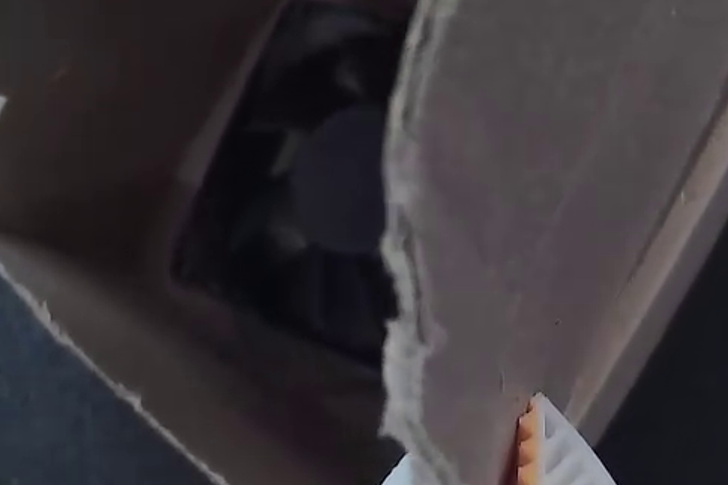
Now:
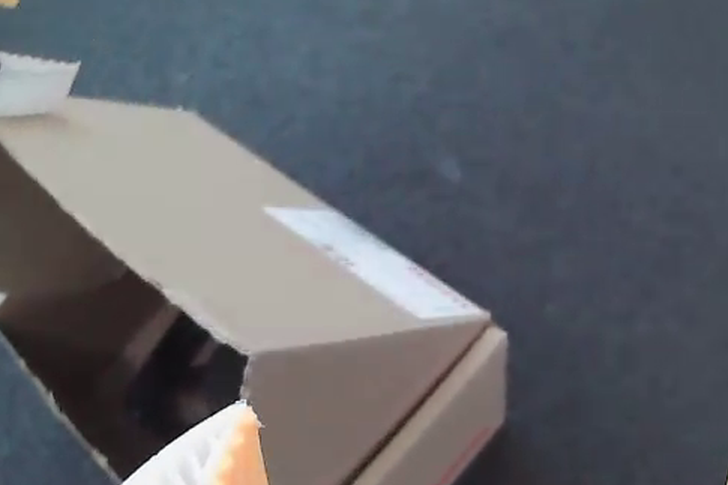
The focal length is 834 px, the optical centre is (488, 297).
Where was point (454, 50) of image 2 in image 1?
out of view
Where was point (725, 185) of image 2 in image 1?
out of view
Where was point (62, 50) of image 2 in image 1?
out of view
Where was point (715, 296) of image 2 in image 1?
out of view
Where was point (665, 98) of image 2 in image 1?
out of view
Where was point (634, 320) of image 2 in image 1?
out of view
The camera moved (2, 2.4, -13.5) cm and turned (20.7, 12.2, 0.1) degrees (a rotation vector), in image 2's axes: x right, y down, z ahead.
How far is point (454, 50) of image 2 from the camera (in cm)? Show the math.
Same point in image 1: out of view, so can't triangulate
Depth ≈ 45.9 cm
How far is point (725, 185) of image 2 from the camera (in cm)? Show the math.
Same point in image 1: out of view, so can't triangulate
Depth ≈ 41.0 cm
